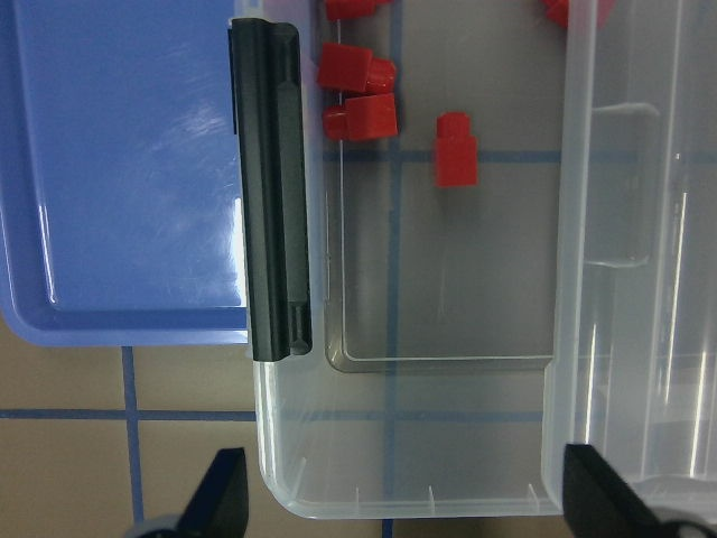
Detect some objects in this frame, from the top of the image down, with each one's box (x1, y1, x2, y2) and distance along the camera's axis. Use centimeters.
- blue plastic tray: [0, 0, 246, 345], 44.3 cm
- clear plastic box: [242, 0, 566, 518], 47.5 cm
- black plastic handle: [230, 19, 311, 362], 25.7 cm
- red plastic block: [317, 43, 397, 94], 38.7 cm
- red plastic block: [323, 93, 398, 141], 39.3 cm
- red plastic block: [435, 112, 478, 187], 39.6 cm

